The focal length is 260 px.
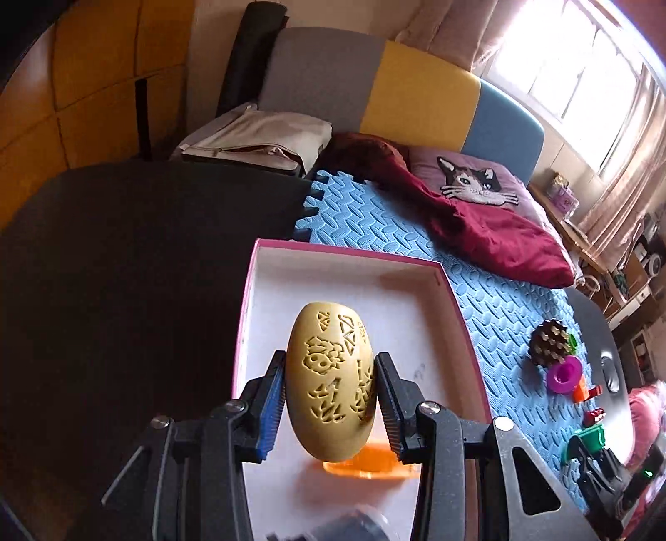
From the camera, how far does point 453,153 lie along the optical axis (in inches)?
27.84

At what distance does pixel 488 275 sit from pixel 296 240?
274 mm

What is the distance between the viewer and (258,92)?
707 millimetres

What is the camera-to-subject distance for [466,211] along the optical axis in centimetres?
38.8

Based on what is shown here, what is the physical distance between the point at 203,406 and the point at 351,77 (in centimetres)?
94.0

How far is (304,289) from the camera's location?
22.9 centimetres

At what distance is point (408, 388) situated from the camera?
0.086m

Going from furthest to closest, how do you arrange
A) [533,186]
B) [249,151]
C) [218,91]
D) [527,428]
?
[533,186], [218,91], [249,151], [527,428]

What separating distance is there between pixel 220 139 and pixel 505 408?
0.694 metres

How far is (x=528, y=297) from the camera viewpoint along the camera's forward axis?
0.323m

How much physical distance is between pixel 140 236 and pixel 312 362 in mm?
299

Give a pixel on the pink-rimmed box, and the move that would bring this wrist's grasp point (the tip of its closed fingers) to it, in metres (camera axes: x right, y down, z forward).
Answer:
(354, 271), offset (0.023, -0.053, 0.111)

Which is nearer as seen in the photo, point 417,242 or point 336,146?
point 417,242

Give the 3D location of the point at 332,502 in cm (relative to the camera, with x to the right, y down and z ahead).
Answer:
(0.1, 14.2, 12.8)

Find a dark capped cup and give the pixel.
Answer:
(354, 529)

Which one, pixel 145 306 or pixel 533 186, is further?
pixel 533 186

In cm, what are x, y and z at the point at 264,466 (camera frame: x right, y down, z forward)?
(-4.3, 11.6, 13.5)

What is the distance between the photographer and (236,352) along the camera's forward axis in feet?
0.504

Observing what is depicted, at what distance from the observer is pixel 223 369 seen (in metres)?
0.189
